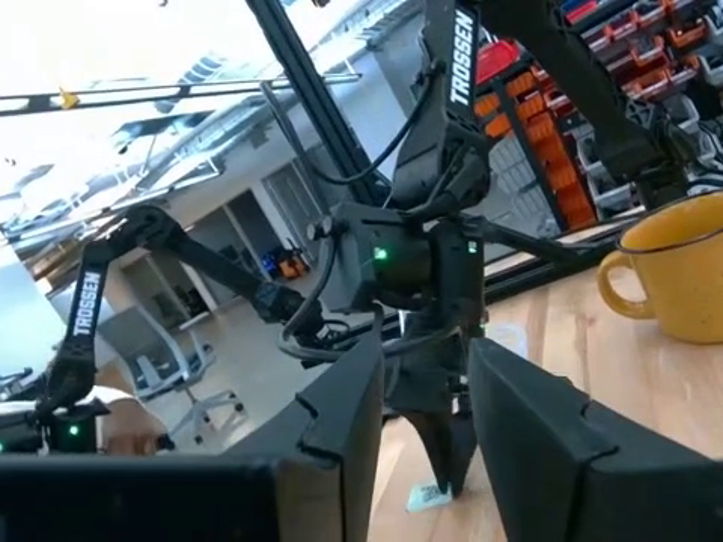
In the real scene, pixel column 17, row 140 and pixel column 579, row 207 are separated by 417.0 centimeters, point to point.
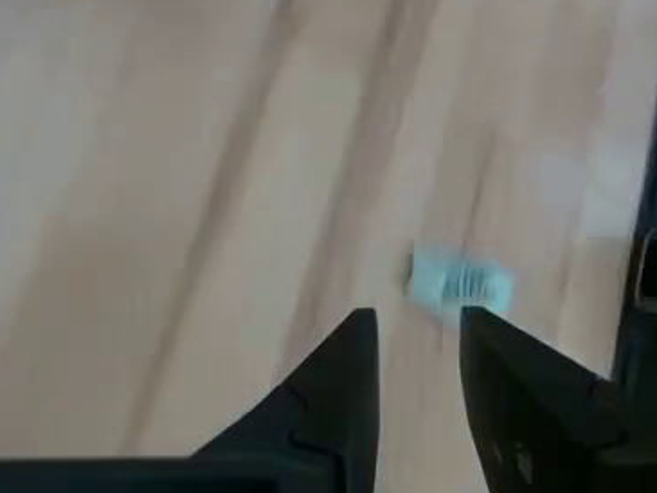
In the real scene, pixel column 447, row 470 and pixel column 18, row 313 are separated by 18.8 centimeters, point to point.
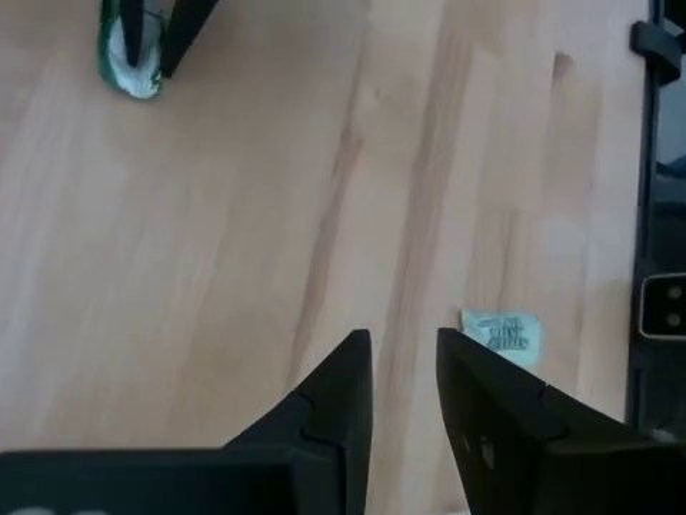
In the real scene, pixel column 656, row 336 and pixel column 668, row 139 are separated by 20.3 centimeters, point to point.
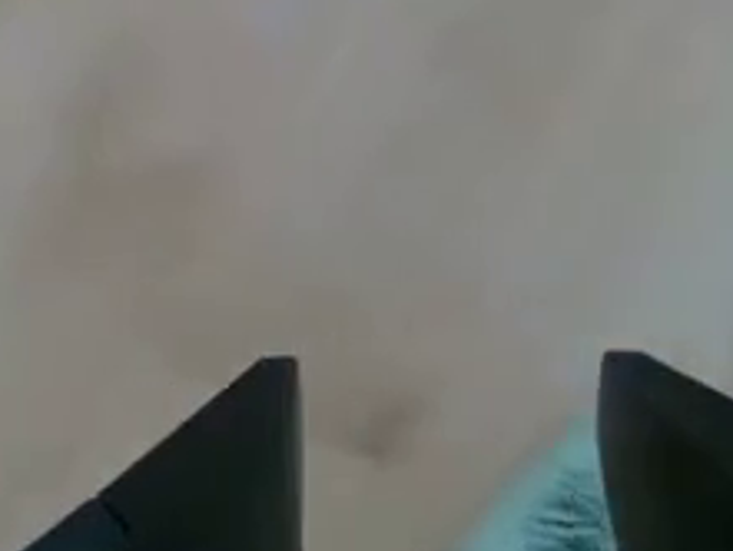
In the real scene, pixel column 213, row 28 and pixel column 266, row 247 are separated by 3.8 centimeters, point to point.
